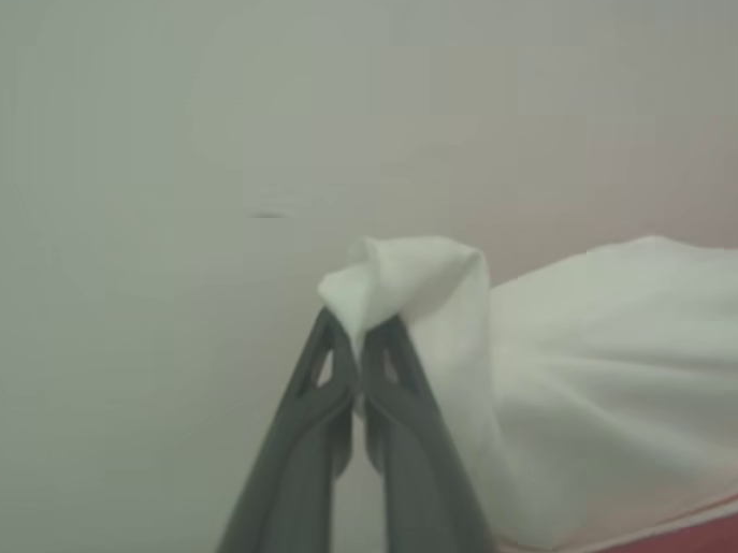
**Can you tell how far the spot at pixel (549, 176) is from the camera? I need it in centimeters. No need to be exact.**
24

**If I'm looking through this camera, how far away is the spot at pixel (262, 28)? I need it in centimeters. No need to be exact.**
22

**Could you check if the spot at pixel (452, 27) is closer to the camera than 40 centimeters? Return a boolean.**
true

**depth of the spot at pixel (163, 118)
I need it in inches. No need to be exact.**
9

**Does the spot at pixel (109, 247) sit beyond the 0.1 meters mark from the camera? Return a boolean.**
true

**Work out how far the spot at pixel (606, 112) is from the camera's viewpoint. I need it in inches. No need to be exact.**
9

